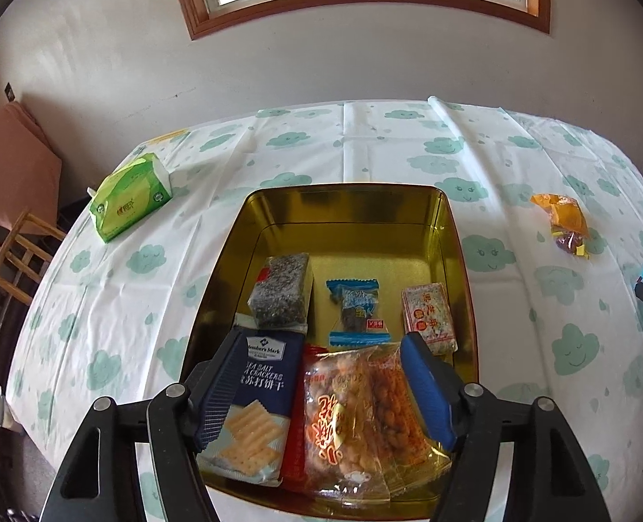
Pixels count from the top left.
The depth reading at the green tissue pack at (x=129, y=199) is 0.310 meters.
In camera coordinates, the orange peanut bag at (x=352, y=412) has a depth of 0.131 meters.
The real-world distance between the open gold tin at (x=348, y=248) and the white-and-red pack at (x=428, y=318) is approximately 0.105 meters.
